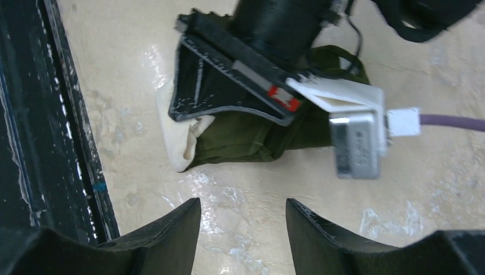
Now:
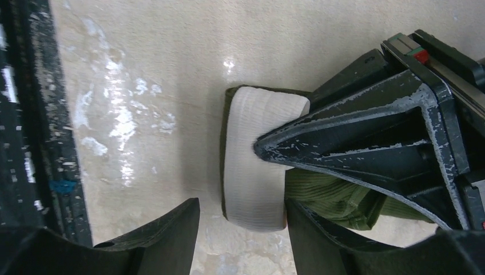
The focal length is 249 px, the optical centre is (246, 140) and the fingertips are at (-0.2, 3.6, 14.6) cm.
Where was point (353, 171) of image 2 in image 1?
[216, 106]
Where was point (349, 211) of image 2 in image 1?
[255, 149]
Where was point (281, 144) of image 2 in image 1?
[174, 105]
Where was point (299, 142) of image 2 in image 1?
[181, 99]
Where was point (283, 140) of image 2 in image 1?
[174, 102]
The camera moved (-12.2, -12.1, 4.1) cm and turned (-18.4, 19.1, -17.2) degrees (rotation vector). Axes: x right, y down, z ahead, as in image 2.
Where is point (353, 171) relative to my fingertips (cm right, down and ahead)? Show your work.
Same point in image 1: (216, 106)
Lens distortion: small
Corrected for the turn = (216, 106) rotated by (18.4, -19.1, 17.2) degrees = (145, -14)
Disparity in x = 145 - 353 = -208 px
Pixels from centre = 145 - 246 = -101 px
Depth = (focal length × move right - pixels from centre × move ahead) / disparity = (249 × (-12.2) - (-101) × 4.1) / (-208) = (-3037.8 - (-414.1)) / (-208) = -2623.7 / (-208) = 12.6 cm
Right of the camera = (x - centre x) × depth / focal length = (353 - 246) × 12.6 / 249 = 5.4 cm
Down from the camera = (y - centre y) × depth / focal length = (171 - 140) × 12.6 / 249 = 1.6 cm
Offset = (right, down, depth) - fingertips = (5.4, 1.6, 12.6) - (-0.2, 3.6, 14.6) = (5.6, -2.0, -2.0) cm
Would closing now pinch that exact spot? no
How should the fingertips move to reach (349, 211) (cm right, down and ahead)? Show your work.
Same point in image 1: (255, 149)
Lens distortion: small
Corrected for the turn = (255, 149) rotated by (18.4, -19.1, 17.2) degrees = (178, 55)
Disparity in x = 178 - 349 = -171 px
Pixels from centre = 178 - 246 = -68 px
Depth = (focal length × move right - pixels from centre × move ahead) / disparity = (249 × (-12.2) - (-68) × 4.1) / (-171) = (-3037.8 - (-278.8)) / (-171) = -2759 / (-171) = 16.1 cm
Right of the camera = (x - centre x) × depth / focal length = (349 - 246) × 16.1 / 249 = 6.7 cm
Down from the camera = (y - centre y) × depth / focal length = (211 - 140) × 16.1 / 249 = 4.6 cm
Offset = (right, down, depth) - fingertips = (6.7, 4.6, 16.1) - (-0.2, 3.6, 14.6) = (6.9, 1.0, 1.5) cm
Would closing now pinch that exact spot? no
